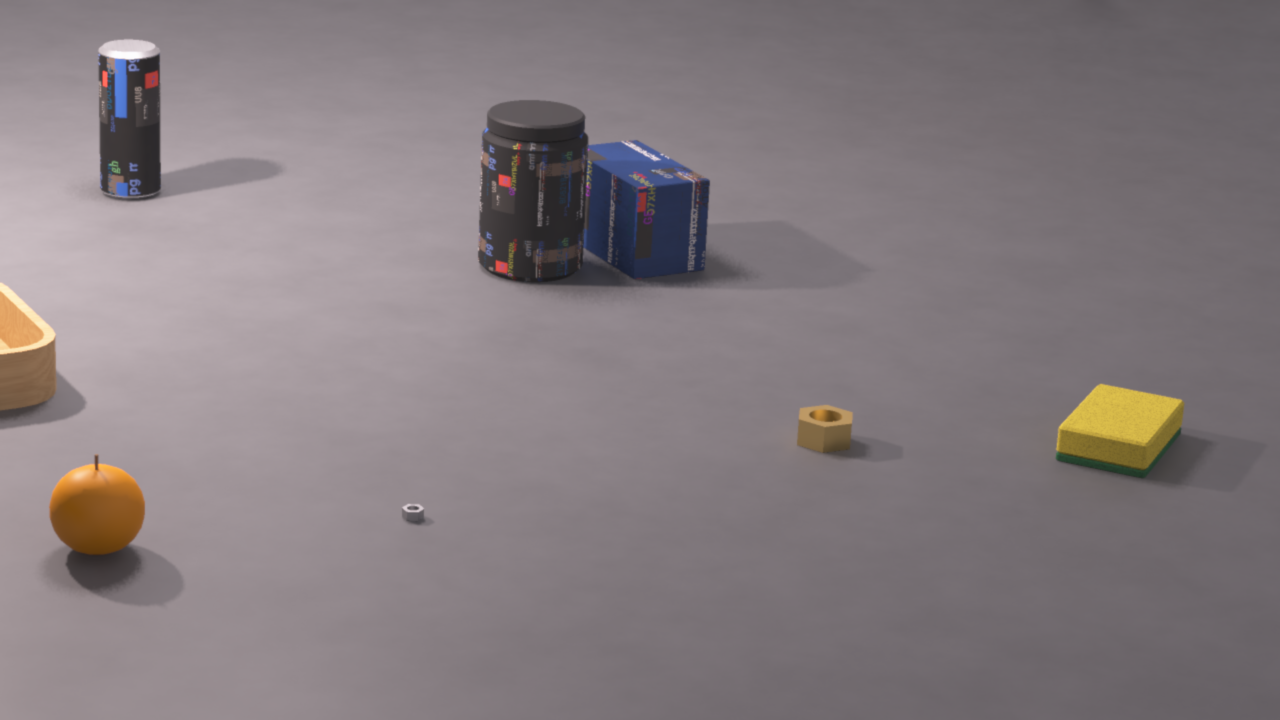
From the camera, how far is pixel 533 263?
95.90 inches

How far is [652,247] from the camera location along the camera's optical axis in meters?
2.465

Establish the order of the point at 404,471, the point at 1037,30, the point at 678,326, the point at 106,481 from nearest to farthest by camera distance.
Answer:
the point at 106,481
the point at 404,471
the point at 678,326
the point at 1037,30

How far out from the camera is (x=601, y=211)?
2.501 m

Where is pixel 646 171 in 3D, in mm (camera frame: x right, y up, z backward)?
(5, 159, -2484)

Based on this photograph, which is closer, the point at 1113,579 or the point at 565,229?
the point at 1113,579

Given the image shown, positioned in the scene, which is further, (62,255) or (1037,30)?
(1037,30)

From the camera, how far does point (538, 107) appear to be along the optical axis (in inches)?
96.50

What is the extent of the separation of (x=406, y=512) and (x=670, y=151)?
929 mm

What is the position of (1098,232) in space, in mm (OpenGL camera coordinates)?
(413, 115, -2657)

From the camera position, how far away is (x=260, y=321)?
2.326 m

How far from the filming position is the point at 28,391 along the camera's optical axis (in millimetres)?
2130

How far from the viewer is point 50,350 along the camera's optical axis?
7.018 feet

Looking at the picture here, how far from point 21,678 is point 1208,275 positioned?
3.990 feet

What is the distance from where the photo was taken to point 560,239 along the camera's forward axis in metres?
2.436

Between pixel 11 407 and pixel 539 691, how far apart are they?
0.569 meters

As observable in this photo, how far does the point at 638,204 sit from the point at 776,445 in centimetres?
37.7
